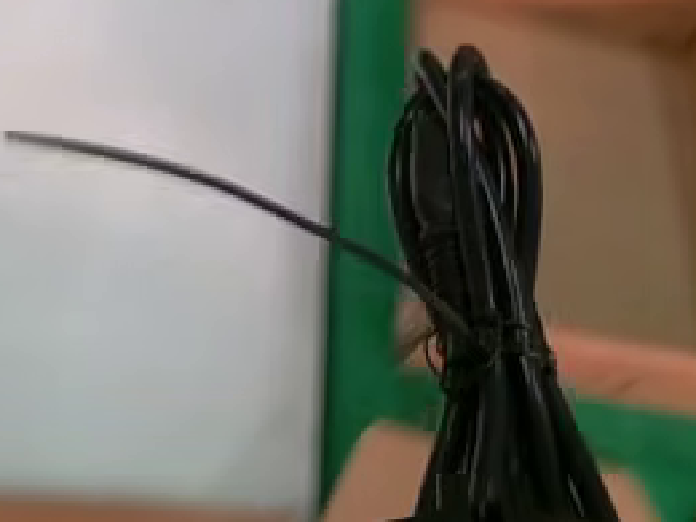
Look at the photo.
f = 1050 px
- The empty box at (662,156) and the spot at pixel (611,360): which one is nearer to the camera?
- The spot at pixel (611,360).
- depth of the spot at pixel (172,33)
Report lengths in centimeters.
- About 53.3 centimeters.
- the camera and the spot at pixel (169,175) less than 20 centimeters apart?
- Nope.
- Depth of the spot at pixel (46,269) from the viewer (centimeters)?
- About 45.1 centimeters.
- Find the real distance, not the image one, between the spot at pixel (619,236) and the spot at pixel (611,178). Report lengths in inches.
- About 1.5 inches.
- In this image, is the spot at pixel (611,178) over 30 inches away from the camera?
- Nope.
